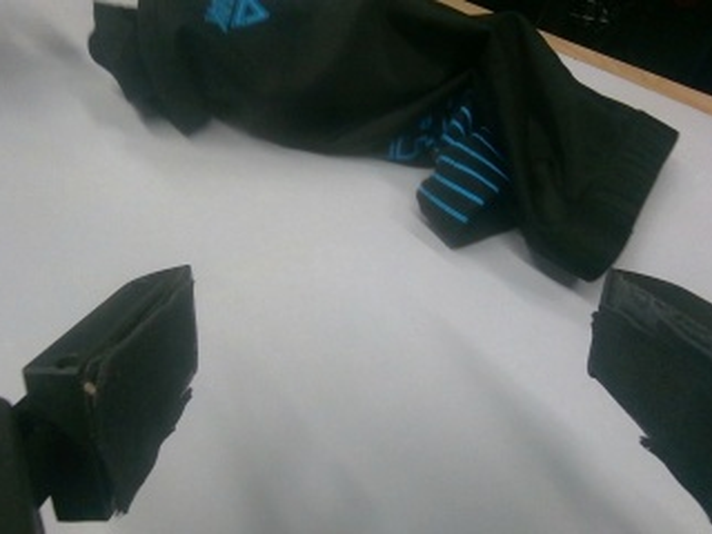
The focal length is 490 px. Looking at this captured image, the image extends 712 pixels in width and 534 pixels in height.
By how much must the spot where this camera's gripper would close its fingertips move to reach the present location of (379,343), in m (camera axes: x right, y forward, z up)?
(0.003, 0.068, -0.022)

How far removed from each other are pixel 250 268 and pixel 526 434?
0.401ft

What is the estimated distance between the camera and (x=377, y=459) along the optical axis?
149 mm

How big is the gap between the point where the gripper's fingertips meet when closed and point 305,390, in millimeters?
67

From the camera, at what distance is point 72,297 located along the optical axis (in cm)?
18.4

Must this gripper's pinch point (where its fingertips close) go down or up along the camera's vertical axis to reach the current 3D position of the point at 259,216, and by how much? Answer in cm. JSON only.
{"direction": "up", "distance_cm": 3.0}

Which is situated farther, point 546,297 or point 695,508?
point 546,297

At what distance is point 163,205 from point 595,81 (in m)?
0.340

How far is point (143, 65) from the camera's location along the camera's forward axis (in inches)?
10.27

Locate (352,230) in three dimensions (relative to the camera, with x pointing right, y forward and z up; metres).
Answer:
(-0.002, 0.226, 0.017)

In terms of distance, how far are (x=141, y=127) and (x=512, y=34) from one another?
0.208 meters

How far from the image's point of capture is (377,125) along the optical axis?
25.4cm

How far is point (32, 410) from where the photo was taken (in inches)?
2.40

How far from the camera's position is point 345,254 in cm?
21.4

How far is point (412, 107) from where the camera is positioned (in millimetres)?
247

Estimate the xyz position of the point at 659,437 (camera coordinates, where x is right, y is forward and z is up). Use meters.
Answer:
(0.048, 0.078, -0.027)

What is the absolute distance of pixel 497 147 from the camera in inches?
8.87

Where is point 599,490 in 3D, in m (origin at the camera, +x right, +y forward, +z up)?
(0.074, 0.147, -0.068)

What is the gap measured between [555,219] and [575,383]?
0.240 feet

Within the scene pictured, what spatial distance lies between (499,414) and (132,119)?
25.8 cm

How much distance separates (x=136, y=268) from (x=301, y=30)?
0.144 meters

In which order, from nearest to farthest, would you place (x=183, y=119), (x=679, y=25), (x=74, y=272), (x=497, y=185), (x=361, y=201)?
(x=74, y=272) < (x=497, y=185) < (x=361, y=201) < (x=183, y=119) < (x=679, y=25)

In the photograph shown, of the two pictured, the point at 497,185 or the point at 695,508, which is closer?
the point at 695,508

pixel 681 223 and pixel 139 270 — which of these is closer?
pixel 139 270

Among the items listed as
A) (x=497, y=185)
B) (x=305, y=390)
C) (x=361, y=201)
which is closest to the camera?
(x=305, y=390)

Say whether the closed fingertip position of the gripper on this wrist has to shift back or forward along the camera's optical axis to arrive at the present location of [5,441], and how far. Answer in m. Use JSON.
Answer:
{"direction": "back", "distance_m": 0.058}

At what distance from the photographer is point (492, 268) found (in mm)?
215
